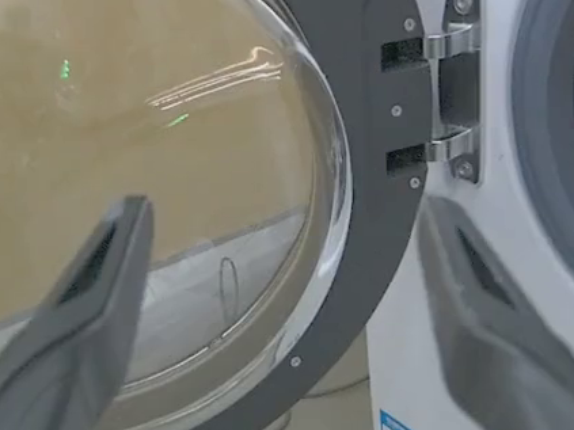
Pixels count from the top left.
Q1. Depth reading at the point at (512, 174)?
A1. The depth is 18.5 inches.

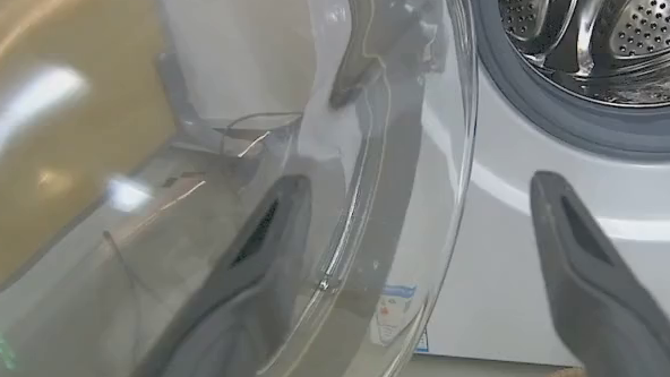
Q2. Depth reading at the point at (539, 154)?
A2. The depth is 20.0 inches.

